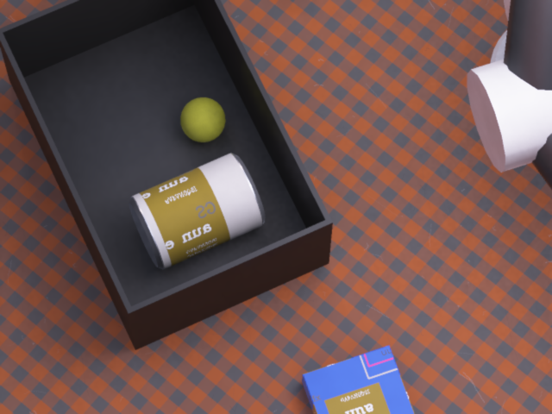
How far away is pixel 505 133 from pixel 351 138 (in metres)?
0.292

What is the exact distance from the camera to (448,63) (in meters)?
2.221

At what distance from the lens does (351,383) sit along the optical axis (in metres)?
2.087

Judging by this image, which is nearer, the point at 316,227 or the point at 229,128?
the point at 316,227

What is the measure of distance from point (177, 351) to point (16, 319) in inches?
6.04

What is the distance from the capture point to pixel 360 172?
2184mm

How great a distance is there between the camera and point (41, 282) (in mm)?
2145

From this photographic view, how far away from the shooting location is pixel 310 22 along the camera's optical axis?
7.331 feet

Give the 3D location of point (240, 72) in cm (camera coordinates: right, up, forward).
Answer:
(-3.4, 12.6, 214.6)

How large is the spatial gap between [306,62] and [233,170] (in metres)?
0.173

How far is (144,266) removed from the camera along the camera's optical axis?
214.8 cm

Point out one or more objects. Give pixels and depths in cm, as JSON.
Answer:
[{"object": "can", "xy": [197, 210], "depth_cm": 209.0}]

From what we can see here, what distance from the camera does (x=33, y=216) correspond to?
2167 millimetres

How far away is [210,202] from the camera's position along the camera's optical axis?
2092mm

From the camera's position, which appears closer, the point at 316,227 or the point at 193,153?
the point at 316,227

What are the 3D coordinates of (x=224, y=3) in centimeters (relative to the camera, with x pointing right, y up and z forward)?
(-5.0, 20.0, 224.1)

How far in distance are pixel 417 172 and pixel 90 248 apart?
323 millimetres
